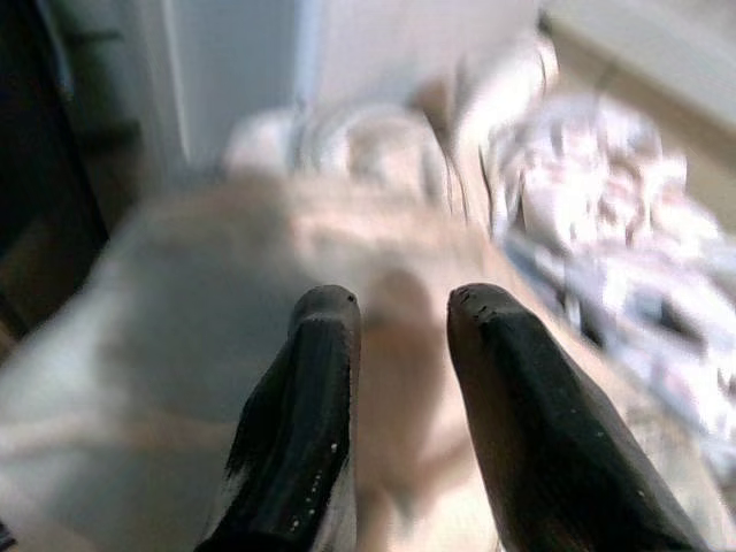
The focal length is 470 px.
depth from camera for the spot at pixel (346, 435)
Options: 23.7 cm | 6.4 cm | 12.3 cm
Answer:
6.4 cm
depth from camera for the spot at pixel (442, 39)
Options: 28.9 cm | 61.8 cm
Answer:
28.9 cm
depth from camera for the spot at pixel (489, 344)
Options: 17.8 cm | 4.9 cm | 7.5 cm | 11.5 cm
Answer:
7.5 cm
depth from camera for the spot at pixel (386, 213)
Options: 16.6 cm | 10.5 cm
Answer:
16.6 cm
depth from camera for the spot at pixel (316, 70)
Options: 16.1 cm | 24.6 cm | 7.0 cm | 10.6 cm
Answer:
24.6 cm
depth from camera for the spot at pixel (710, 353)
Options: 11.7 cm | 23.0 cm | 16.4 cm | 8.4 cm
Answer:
16.4 cm
